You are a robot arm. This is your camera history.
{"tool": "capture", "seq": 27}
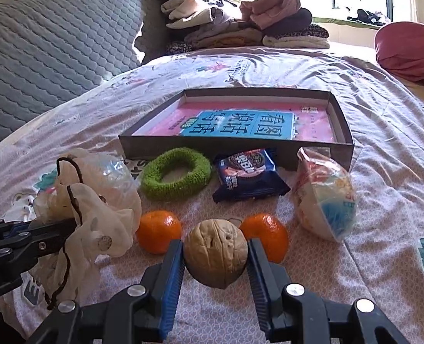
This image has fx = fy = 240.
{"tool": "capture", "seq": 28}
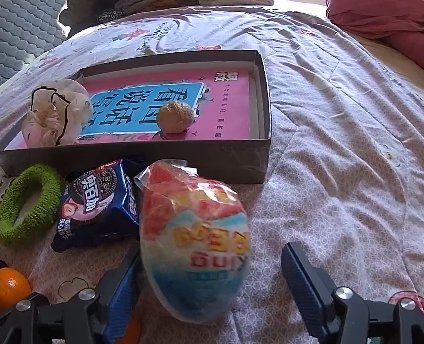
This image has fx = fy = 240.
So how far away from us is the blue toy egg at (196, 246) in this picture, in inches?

3.3 inches

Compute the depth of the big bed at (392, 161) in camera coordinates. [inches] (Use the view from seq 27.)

9.2 inches

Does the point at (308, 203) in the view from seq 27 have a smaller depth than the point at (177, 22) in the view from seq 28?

yep

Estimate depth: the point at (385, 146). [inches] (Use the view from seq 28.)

7.1 inches

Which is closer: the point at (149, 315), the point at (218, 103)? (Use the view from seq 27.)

the point at (149, 315)

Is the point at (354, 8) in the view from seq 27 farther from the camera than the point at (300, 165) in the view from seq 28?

yep

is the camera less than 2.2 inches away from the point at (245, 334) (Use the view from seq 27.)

nope

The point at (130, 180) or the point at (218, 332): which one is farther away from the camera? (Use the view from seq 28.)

the point at (130, 180)

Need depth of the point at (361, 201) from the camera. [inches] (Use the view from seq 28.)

5.8 inches

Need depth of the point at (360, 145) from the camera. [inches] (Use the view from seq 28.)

7.2 inches

